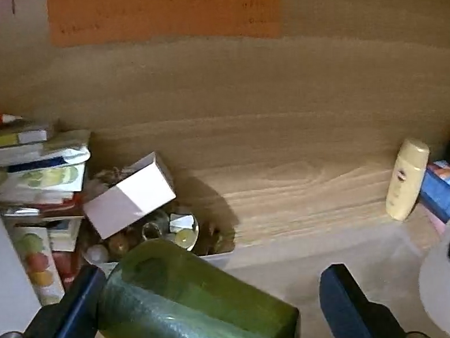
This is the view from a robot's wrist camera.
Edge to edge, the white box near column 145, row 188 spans 0.033 meters.
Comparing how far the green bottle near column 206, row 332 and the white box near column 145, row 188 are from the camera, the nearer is the green bottle.
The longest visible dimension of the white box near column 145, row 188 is 0.076 meters.
